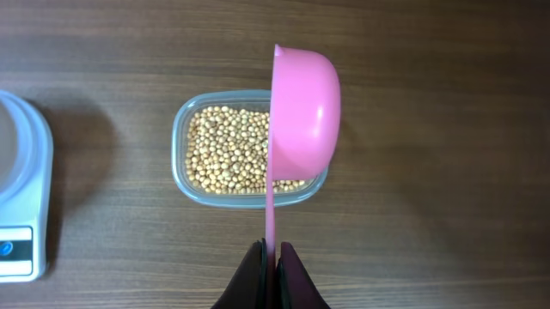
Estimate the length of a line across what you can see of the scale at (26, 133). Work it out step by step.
Physical size ≈ 20.5 cm
Opposite edges: (26, 102), (26, 281)
Size in pixels = 281 − 102 = 179 px
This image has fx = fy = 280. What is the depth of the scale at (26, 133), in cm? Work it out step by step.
Distance = focal length × physical size / size in pixels = 280 × 20.5 / 179 = 32.1 cm
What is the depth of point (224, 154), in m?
0.296
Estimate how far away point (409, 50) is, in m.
0.396
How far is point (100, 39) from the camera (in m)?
0.371
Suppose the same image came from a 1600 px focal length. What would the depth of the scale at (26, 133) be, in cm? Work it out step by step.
Distance = focal length × physical size / size in pixels = 1600 × 20.5 / 179 = 183.2 cm
